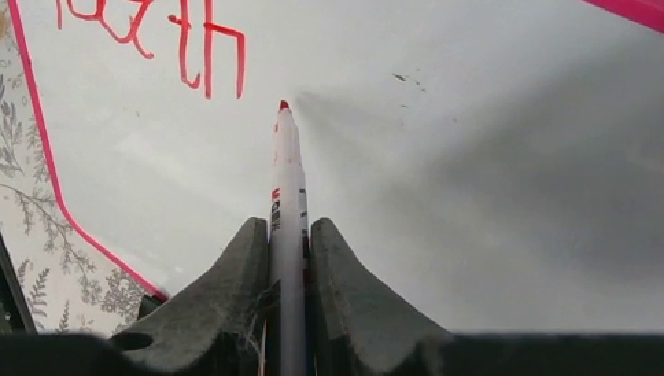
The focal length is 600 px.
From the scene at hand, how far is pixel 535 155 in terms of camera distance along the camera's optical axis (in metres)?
0.164

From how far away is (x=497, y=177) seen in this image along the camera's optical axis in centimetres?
17.6

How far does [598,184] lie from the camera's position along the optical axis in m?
0.159

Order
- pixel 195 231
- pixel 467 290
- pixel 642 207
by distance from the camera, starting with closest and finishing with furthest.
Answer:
1. pixel 642 207
2. pixel 467 290
3. pixel 195 231

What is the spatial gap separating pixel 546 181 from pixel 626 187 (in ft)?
0.065

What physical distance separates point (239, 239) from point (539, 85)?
0.085 m

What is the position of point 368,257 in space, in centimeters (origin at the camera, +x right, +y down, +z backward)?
(1.4, 2.7, -23.3)

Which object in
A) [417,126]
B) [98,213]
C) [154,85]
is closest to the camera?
[417,126]

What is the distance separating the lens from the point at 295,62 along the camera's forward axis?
193 mm

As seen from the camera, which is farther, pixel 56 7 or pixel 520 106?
pixel 56 7

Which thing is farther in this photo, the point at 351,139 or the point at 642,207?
the point at 351,139

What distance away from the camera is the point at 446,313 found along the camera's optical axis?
8.89 inches

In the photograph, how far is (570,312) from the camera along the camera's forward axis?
0.624 ft

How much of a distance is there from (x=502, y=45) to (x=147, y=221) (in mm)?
233

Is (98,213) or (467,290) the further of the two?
(98,213)

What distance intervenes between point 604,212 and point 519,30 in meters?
0.055

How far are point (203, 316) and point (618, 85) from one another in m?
0.111

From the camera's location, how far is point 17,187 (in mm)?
435

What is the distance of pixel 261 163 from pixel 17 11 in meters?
0.148

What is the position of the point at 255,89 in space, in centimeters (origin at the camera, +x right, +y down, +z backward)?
(-2.8, -3.5, -21.2)

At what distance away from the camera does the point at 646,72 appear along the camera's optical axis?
5.37 inches

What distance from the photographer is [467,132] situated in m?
0.172

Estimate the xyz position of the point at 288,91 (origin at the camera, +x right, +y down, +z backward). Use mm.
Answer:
(-15, -33, -202)
